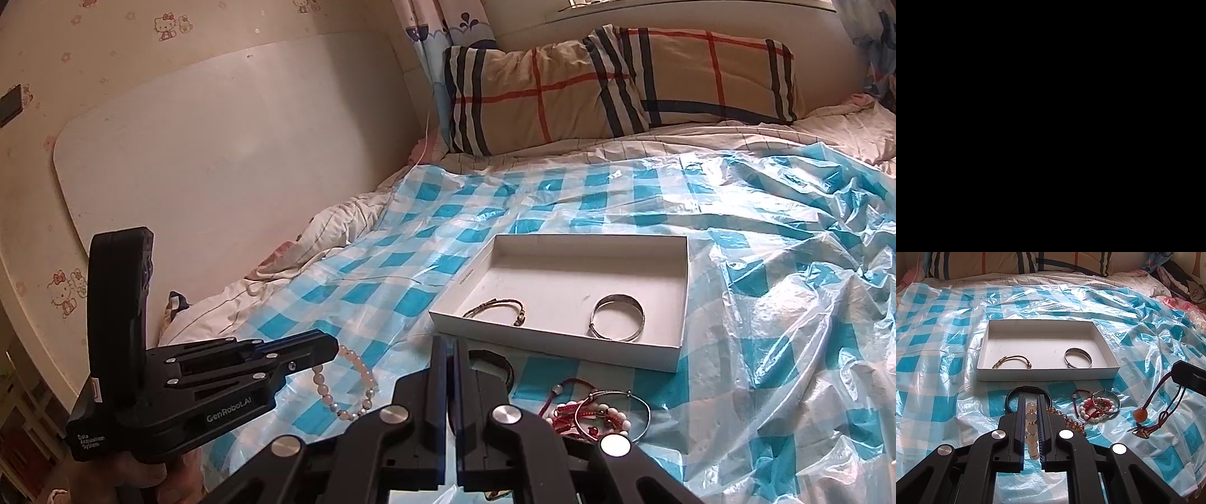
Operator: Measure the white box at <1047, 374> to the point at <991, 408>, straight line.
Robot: 12.0 cm
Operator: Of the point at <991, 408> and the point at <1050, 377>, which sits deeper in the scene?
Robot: The point at <1050, 377>
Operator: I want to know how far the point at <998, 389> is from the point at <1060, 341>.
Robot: 20.8 cm
